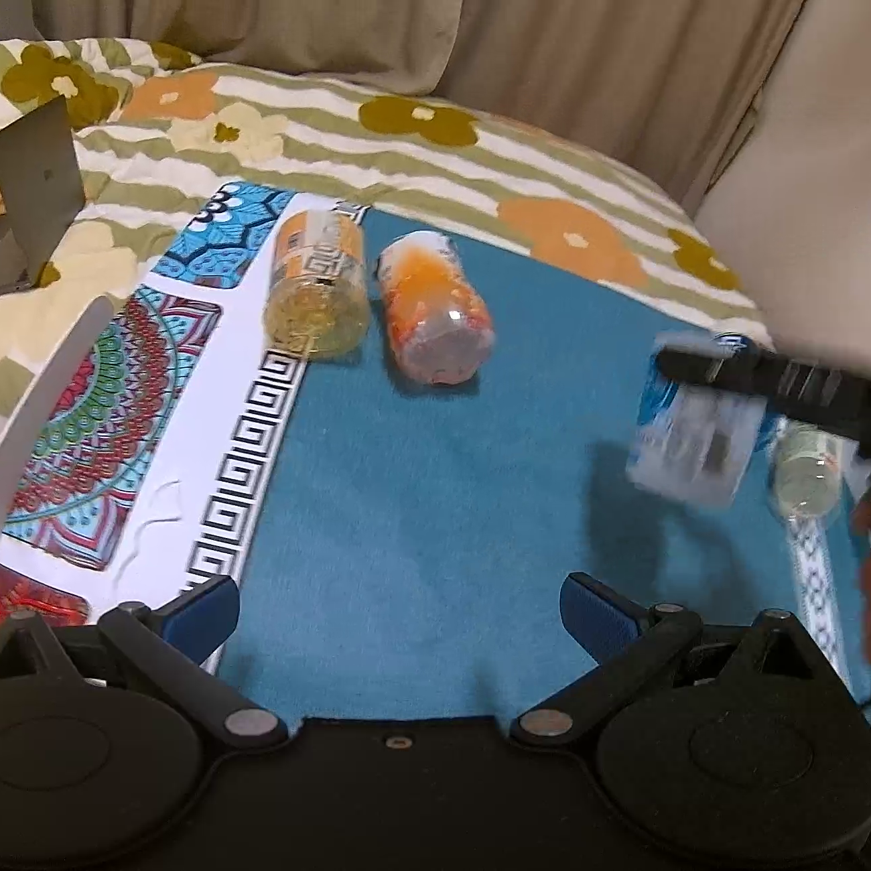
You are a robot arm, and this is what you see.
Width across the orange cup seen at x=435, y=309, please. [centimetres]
6
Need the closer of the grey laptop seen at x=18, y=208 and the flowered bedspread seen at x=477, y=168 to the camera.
grey laptop
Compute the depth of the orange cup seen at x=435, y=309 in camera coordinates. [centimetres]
26
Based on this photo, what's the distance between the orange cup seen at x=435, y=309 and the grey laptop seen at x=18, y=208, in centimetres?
56
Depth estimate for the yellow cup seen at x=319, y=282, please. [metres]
0.25
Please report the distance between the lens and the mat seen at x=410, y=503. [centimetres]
26
